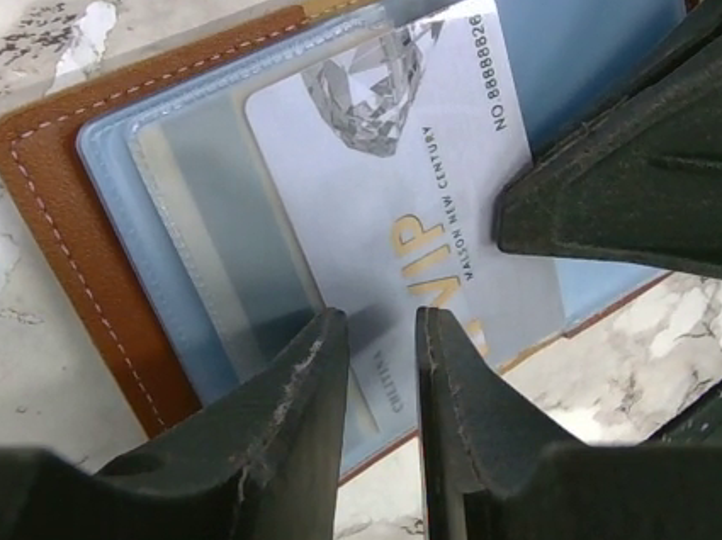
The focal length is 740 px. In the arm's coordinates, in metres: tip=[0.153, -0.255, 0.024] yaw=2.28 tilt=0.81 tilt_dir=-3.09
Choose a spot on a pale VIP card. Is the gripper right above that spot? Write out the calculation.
Pale VIP card: at (389, 136)
Spot straight below the gripper: (370, 315)
Gap right in the image ≈ 0.004 m
Gap up in the image ≈ 0.037 m
Image right, in the arm's axes = (cos(yaw), sin(yaw)) = (cos(2.28), sin(2.28)) = (-0.651, 0.759)
Image up, in the arm's axes = (-sin(yaw), cos(yaw)) = (-0.759, -0.651)
Move = gap right * image right + gap up * image up = 0.004 * (-0.651, 0.759) + 0.037 * (-0.759, -0.651) = (-0.031, -0.021) m
Goal = tip + move = (0.153, -0.255) + (-0.031, -0.021) = (0.122, -0.276) m
Length of the move = sqrt((-0.031)^2 + (-0.021)^2) = 0.037 m
Lined up (within 0.02 m)? 0.037 >= 0.02, so no
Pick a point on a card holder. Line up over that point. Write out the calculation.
Card holder: at (34, 136)
Spot straight below the gripper: (370, 315)
Gap right in the image ≈ -0.058 m
Gap up in the image ≈ 0.042 m
Image right, in the arm's axes = (cos(yaw), sin(yaw)) = (cos(2.28), sin(2.28)) = (-0.651, 0.759)
Image up, in the arm's axes = (-sin(yaw), cos(yaw)) = (-0.759, -0.651)
Move = gap right * image right + gap up * image up = -0.058 * (-0.651, 0.759) + 0.042 * (-0.759, -0.651) = (0.006, -0.071) m
Goal = tip + move = (0.153, -0.255) + (0.006, -0.071) = (0.159, -0.326) m
Length of the move = sqrt(0.006^2 + (-0.071)^2) = 0.071 m
Already lined up (within 0.02 m)? 0.071 >= 0.02, so no
